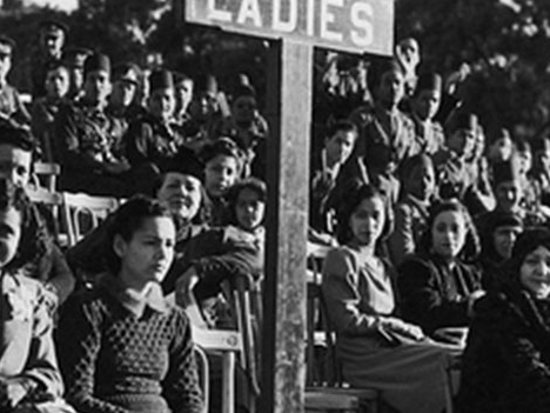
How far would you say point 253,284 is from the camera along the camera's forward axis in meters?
6.33

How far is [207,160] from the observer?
821cm

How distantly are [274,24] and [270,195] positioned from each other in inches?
12.2

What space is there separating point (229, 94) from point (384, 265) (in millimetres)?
8844

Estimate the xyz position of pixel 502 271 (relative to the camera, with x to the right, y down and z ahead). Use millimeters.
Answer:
(763, 218, 5866)

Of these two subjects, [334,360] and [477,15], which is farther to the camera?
[477,15]

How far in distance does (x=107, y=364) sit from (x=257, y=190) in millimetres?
2579

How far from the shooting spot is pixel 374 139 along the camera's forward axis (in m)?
9.96

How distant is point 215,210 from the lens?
25.8 feet

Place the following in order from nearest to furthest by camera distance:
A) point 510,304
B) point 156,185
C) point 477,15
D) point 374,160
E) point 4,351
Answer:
point 4,351, point 510,304, point 156,185, point 374,160, point 477,15

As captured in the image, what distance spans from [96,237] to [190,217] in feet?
4.62

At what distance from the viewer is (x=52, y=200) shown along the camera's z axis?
6831 millimetres

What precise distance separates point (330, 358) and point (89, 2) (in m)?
13.7

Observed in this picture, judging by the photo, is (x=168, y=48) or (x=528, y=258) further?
(x=168, y=48)

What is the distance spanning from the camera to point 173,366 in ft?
15.2

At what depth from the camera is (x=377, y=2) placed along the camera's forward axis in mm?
3266

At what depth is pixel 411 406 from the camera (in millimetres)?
6248

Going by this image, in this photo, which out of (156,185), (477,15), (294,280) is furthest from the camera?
(477,15)

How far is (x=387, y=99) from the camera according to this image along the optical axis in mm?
10234

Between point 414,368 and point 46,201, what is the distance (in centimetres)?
162

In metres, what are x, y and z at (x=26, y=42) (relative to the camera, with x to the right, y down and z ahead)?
(-2.64, -1.74, 18.23)

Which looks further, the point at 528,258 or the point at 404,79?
the point at 404,79

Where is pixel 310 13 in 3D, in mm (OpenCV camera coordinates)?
(65, -352, 3168)
